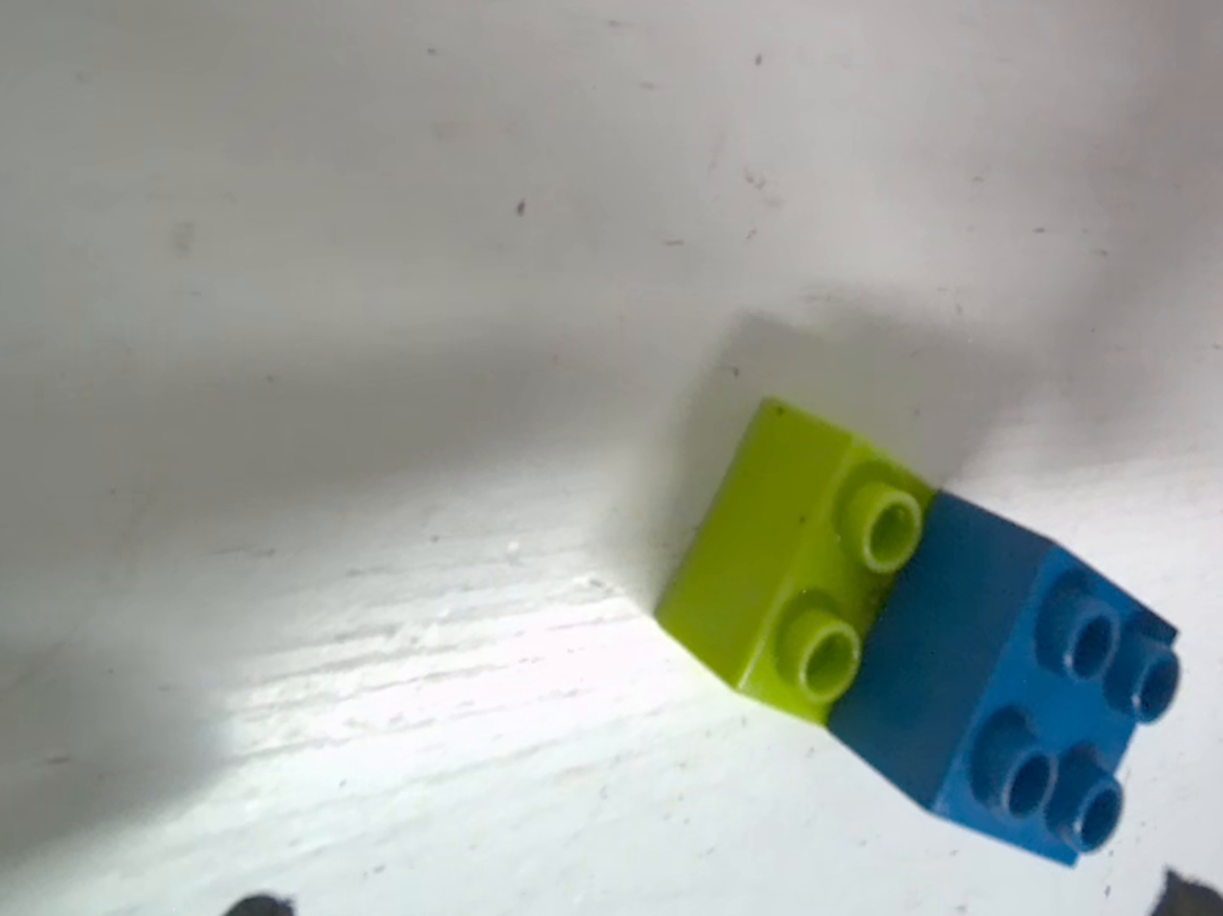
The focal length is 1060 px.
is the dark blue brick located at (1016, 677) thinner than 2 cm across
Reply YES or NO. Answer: NO
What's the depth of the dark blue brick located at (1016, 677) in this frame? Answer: 12.3 cm
